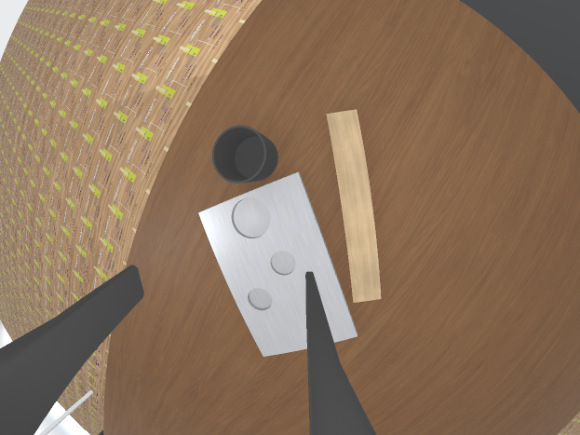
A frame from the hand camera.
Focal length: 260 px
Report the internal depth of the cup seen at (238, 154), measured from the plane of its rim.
about 2 in
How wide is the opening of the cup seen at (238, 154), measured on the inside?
about 2 in
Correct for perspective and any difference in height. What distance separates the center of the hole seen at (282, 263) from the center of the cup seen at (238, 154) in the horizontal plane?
about 4 in
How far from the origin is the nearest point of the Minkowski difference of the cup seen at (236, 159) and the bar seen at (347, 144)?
about 2 in
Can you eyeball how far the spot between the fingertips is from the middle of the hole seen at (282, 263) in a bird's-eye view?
about 2 in
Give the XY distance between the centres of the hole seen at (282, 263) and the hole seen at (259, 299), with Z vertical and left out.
about 2 in
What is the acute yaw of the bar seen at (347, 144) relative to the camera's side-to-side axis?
about 80 degrees
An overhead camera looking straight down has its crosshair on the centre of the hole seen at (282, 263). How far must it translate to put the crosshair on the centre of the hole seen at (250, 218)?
about 2 in
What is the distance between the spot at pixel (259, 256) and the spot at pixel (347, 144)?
about 6 in
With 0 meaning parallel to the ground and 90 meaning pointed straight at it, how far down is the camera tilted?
about 77 degrees
